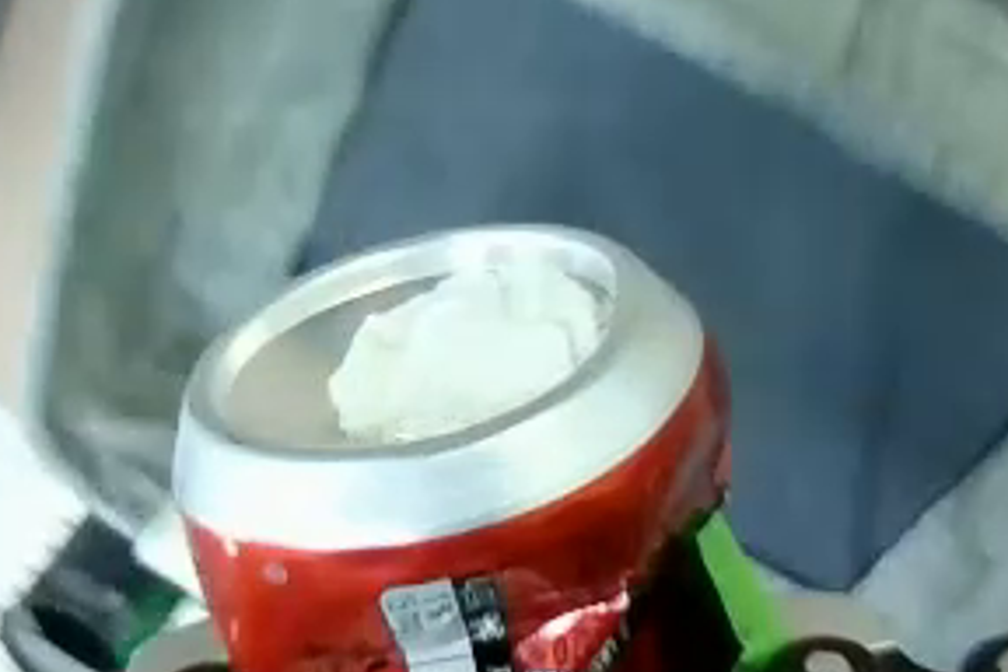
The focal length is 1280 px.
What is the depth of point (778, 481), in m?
0.374
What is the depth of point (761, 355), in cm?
35.3
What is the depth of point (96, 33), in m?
0.242
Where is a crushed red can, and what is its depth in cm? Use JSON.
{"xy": [425, 603], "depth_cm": 11.6}
